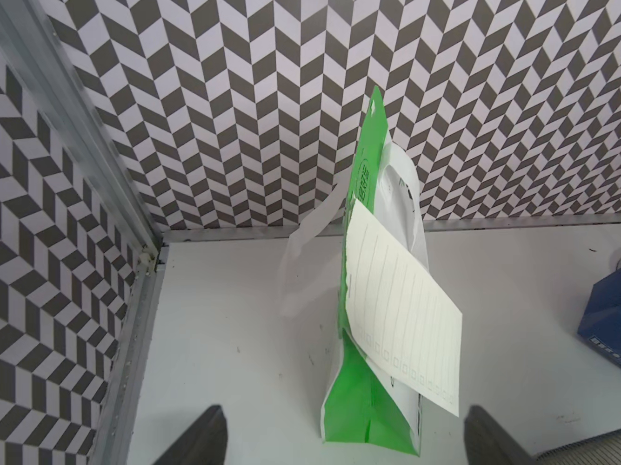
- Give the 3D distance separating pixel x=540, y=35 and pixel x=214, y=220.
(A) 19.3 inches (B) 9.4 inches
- (A) 19.3 inches
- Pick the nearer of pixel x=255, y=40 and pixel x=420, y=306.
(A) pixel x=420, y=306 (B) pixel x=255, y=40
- (A) pixel x=420, y=306
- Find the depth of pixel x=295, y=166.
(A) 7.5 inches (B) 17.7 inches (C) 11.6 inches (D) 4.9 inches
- (B) 17.7 inches
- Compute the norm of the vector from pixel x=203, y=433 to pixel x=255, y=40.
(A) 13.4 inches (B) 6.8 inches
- (A) 13.4 inches
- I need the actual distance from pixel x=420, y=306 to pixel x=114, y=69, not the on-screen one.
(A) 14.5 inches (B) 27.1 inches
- (A) 14.5 inches
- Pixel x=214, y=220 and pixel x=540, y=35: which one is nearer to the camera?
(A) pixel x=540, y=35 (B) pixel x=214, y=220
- (A) pixel x=540, y=35
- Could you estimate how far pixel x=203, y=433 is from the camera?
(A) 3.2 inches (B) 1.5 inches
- (A) 3.2 inches
